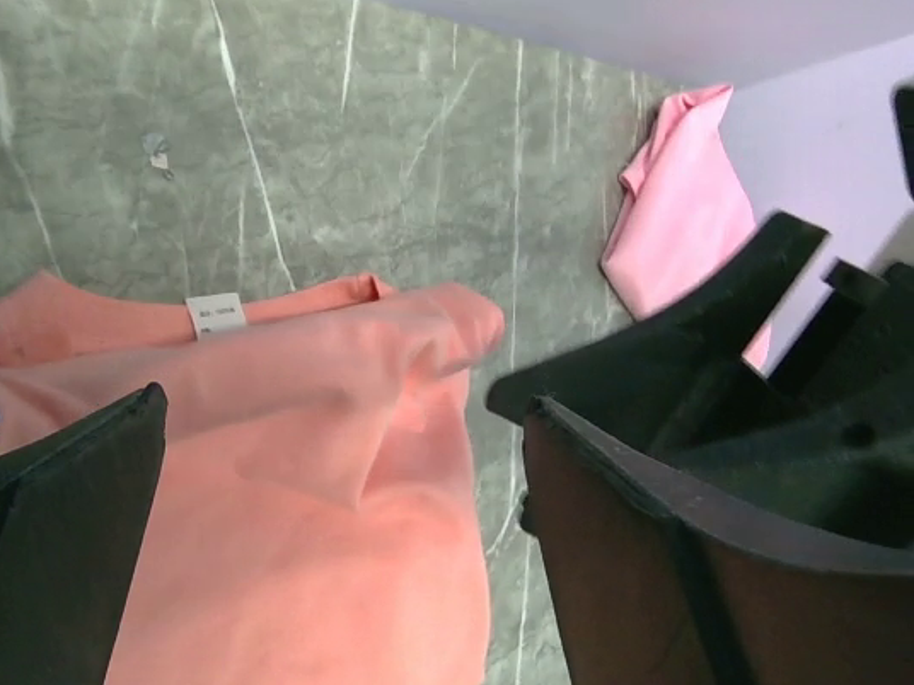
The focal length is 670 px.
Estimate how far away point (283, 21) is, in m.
0.321
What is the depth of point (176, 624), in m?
0.237
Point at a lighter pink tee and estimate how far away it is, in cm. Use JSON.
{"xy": [309, 595], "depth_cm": 27.1}
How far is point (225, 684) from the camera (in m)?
0.245
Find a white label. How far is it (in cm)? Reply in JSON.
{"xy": [214, 314], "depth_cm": 28.7}
